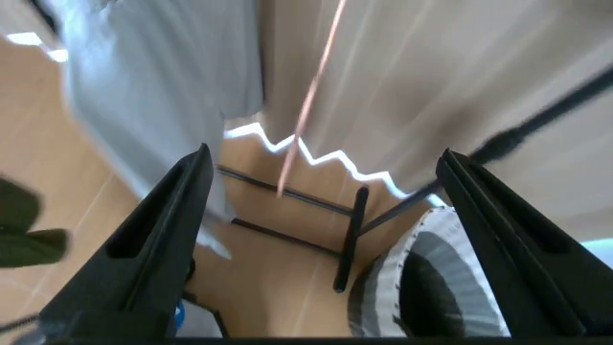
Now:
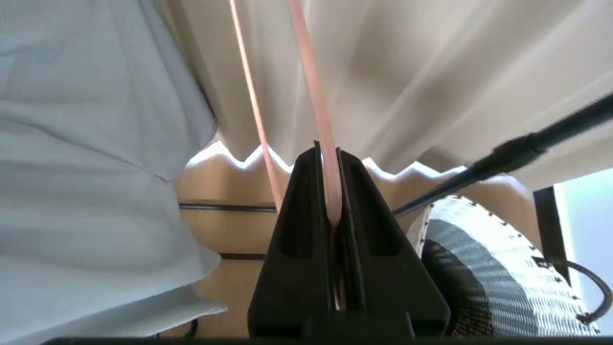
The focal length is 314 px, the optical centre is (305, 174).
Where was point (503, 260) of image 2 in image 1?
[485, 286]
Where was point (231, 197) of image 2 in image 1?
[255, 173]
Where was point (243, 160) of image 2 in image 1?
[275, 144]
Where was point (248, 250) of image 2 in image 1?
[256, 222]
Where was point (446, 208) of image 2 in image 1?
[444, 222]
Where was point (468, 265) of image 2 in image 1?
[453, 288]
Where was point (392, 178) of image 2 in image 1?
[402, 196]
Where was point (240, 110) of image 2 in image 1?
[287, 96]
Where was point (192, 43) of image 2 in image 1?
[268, 24]
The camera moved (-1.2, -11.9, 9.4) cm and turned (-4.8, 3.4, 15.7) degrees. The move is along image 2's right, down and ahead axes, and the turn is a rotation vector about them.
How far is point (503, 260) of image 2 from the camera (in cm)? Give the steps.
In image 1: (485, 286)
Lens distortion: small
Corrected for the turn = (485, 286) rotated by (4.8, -3.4, -15.7) degrees = (477, 207)
Shift in y = 207 − 260 = -53 px
Pixels from centre = 207 − 174 = 33 px
Depth = (focal length × move down − pixels from centre × move ahead) / shift = (314 × (-11.9) − 33 × 9.4) / (-53) = (-3736.6 − 310.2) / (-53) = -4046.8 / (-53) = 76.4 cm
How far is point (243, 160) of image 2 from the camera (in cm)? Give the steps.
In image 1: (275, 144)
Lens distortion: small
Corrected for the turn = (275, 144) rotated by (4.8, -3.4, -15.7) degrees = (245, 129)
Shift in y = 129 − 160 = -31 px
Pixels from centre = 129 − 174 = -45 px
Depth = (focal length × move down − pixels from centre × move ahead) / shift = (314 × (-11.9) − (-45) × 9.4) / (-31) = (-3736.6 − (-423)) / (-31) = -3313.6 / (-31) = 106.9 cm
